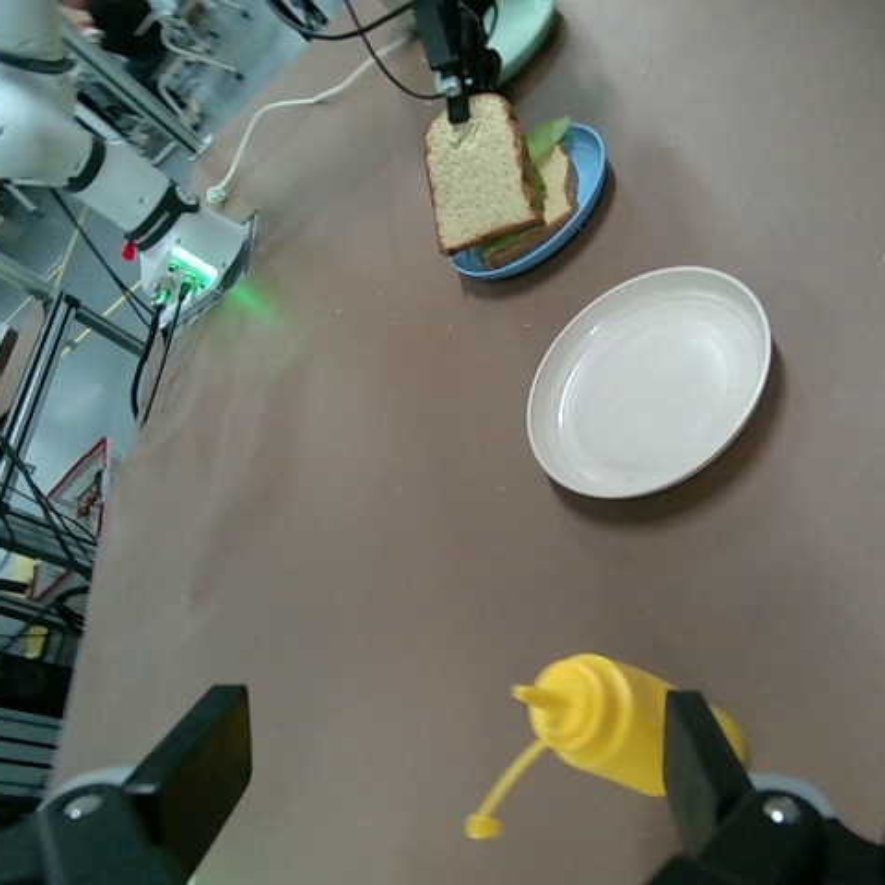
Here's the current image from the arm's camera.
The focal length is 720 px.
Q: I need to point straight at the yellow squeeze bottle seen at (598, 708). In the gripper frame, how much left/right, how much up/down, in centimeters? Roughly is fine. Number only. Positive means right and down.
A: 5, 8
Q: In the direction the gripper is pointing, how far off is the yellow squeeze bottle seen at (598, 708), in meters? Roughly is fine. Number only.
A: 0.15
